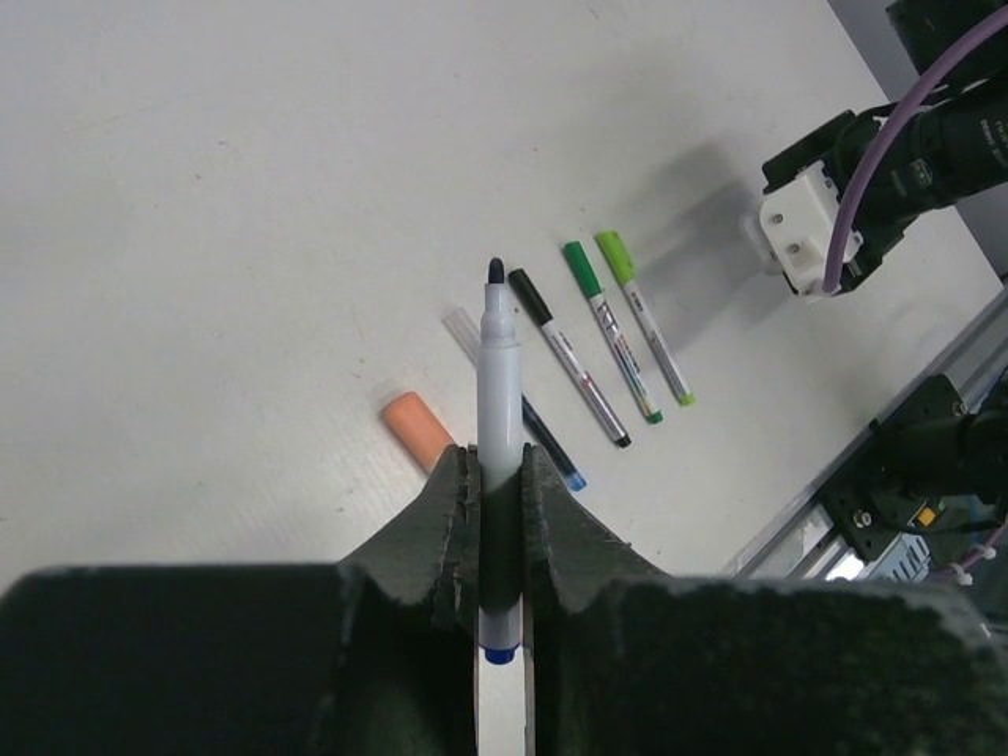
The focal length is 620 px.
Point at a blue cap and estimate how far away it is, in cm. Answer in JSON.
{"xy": [498, 657], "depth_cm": 12.4}
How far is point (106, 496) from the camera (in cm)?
31.1
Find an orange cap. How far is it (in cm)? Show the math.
Pixel: (407, 416)
Opposite edges: (402, 443), (435, 416)
Apparent size = sqrt((435 - 402)^2 + (443 - 416)^2) = 43 px
Real size: about 2.5 cm
Depth = focal length * real size / apparent size = 620 * 2.5 / 43 = 36.0 cm
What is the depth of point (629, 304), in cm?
45.3
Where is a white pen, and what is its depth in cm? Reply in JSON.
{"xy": [498, 370], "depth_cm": 12.3}
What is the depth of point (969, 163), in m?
0.33
